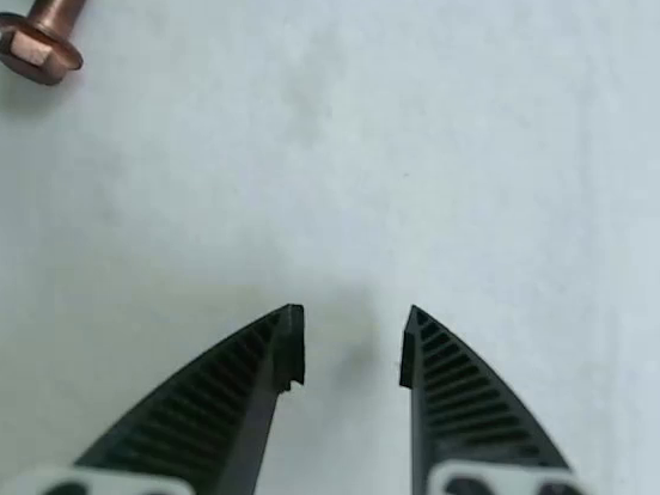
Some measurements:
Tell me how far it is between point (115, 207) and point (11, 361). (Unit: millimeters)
45 millimetres

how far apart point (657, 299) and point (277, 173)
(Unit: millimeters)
112 millimetres

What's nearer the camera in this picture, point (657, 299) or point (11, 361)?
point (11, 361)

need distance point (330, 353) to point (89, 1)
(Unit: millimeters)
110 millimetres

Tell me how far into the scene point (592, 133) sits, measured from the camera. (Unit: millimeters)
144 millimetres

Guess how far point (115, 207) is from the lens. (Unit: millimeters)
136 millimetres

